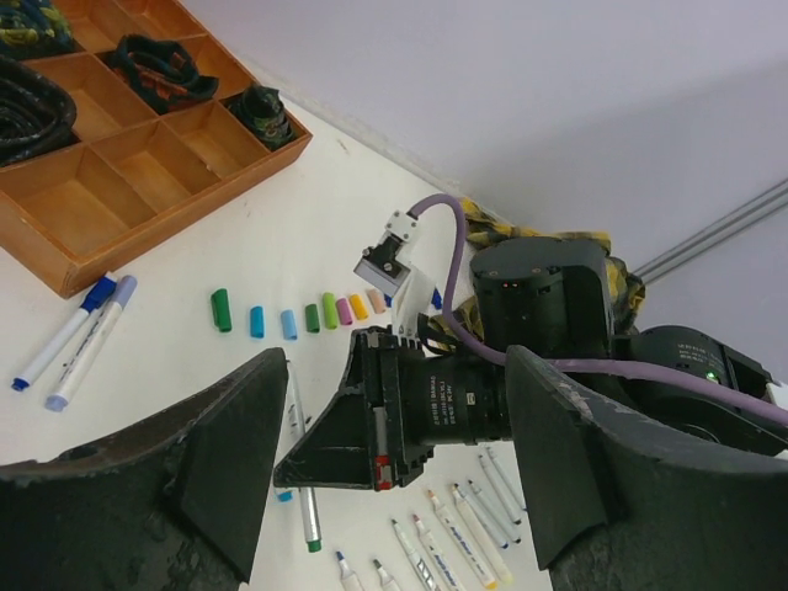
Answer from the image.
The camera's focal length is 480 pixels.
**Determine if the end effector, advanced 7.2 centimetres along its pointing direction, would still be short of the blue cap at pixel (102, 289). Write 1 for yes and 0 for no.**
1

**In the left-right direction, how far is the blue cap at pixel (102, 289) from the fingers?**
9.1 inches to the left.

